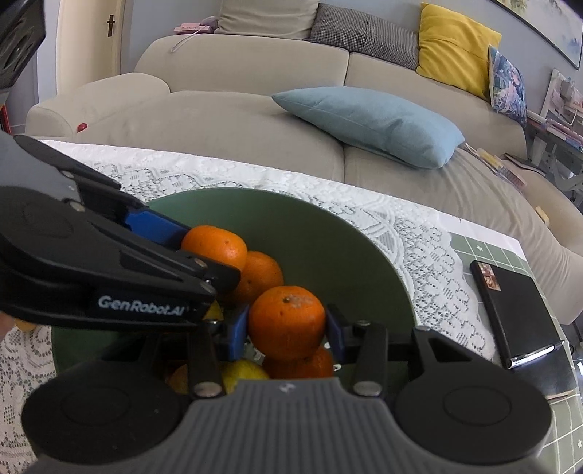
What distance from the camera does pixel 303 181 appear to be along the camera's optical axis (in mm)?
417

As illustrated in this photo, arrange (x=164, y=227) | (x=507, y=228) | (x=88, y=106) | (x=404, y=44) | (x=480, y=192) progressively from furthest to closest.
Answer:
1. (x=404, y=44)
2. (x=88, y=106)
3. (x=480, y=192)
4. (x=507, y=228)
5. (x=164, y=227)

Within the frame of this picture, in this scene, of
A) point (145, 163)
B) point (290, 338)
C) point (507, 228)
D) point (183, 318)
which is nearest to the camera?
point (183, 318)

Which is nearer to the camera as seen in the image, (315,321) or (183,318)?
(183,318)

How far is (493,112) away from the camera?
2.902 feet

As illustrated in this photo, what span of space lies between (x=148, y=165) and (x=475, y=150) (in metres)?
1.167

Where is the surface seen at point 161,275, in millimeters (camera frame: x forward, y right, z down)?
(86, -43, 10)

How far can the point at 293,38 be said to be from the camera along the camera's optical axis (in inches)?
37.04

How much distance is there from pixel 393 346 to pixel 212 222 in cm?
16.5

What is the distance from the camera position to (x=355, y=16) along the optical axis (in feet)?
2.811

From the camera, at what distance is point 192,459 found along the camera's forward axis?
0.112 ft

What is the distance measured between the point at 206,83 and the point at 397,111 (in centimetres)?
85.4

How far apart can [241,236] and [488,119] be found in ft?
4.304

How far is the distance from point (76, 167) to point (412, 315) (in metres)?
0.205

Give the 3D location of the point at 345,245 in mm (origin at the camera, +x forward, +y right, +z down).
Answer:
(193, 41, 0)

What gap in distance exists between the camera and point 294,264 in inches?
8.65

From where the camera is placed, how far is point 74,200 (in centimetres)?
8.6

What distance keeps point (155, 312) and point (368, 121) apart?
1.921ft

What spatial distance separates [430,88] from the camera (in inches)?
35.80

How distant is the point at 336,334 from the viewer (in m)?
0.106

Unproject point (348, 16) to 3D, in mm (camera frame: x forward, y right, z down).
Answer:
(861, 263, -1000)

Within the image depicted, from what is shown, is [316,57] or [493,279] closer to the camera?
[493,279]

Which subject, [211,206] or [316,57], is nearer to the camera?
[211,206]
